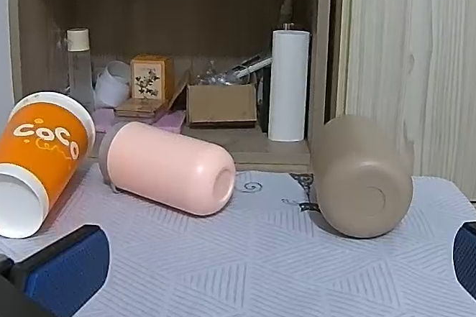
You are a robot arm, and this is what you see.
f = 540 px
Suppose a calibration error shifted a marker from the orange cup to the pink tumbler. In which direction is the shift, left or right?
right

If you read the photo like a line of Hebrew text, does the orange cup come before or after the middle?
after

